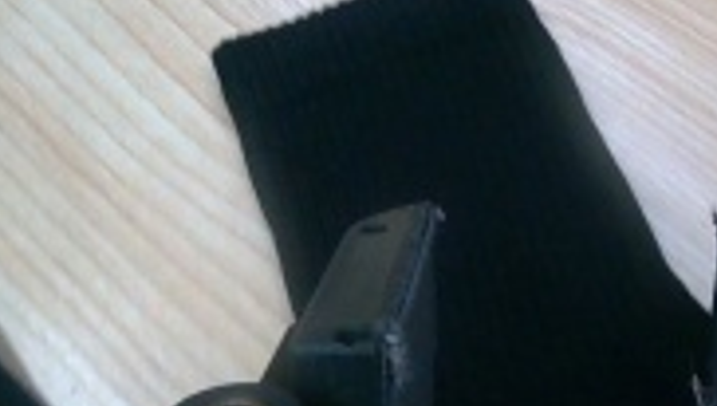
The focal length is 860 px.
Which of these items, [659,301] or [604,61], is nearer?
[659,301]

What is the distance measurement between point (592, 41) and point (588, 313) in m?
0.067

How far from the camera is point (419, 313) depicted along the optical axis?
9.0cm

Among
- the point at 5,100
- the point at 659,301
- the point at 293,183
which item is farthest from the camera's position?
the point at 5,100

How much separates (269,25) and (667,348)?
0.384 ft

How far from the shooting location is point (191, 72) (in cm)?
20.5

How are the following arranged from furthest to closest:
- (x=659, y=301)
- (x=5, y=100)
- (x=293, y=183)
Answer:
1. (x=5, y=100)
2. (x=293, y=183)
3. (x=659, y=301)

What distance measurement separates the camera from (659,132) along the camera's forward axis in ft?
0.600

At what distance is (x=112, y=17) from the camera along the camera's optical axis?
8.46 inches

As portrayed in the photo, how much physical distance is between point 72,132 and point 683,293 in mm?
137

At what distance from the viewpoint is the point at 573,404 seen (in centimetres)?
16.0

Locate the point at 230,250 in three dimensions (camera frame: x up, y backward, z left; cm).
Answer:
(-1.0, -18.5, 2.6)

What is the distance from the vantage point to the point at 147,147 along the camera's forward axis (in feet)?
0.649

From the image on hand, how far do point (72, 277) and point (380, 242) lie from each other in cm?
10.9

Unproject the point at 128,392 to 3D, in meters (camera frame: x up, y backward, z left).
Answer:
(-0.037, -0.174, 0.044)

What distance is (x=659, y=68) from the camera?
19.0cm

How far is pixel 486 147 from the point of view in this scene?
0.185 meters

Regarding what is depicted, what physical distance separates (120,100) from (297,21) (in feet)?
0.144

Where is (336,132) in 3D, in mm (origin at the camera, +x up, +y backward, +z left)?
(15, -192, 4)

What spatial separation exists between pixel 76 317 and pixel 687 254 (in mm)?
126

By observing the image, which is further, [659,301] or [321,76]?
[321,76]

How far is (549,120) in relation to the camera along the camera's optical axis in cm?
18.6
